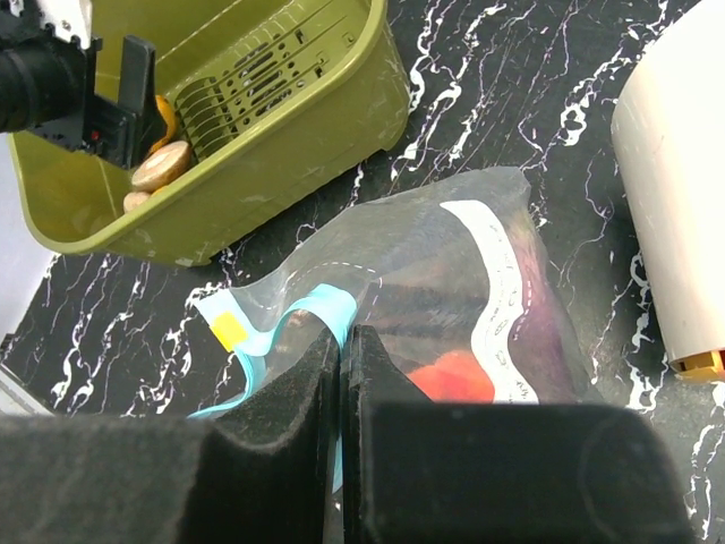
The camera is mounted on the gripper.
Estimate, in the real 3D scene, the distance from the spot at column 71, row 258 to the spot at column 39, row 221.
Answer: 22.9 cm.
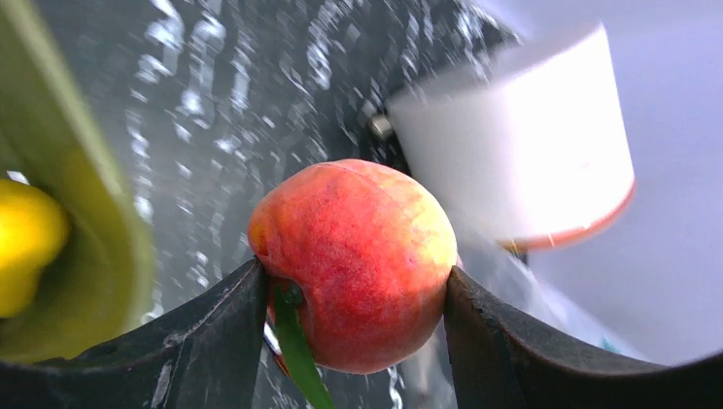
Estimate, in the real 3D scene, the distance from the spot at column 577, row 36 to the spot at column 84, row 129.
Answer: 42.1 cm.
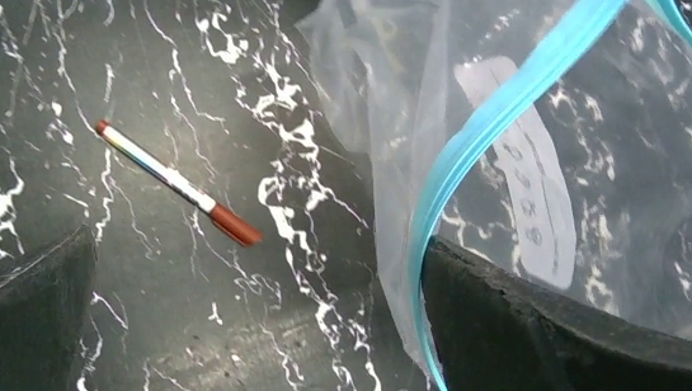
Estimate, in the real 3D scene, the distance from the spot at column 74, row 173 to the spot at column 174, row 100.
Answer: 8.8 cm.
